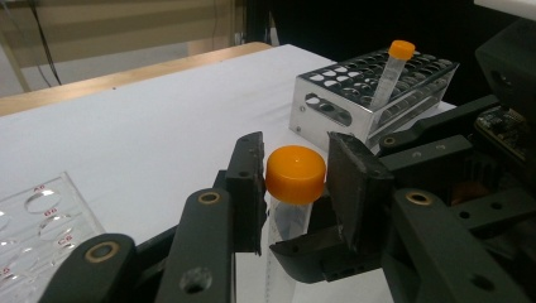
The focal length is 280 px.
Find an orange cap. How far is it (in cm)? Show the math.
Position in the image: (295, 166)
Opposite edges: (267, 172), (324, 177)
Apparent size = sqrt((324 - 267)^2 + (177 - 172)^2) = 57 px
Real size: about 1.9 cm
Distance from the camera = focal length * real size / apparent size = 280 * 1.9 / 57 = 9.3 cm
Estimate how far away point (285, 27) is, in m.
1.479
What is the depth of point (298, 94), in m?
0.327
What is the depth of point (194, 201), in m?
0.069
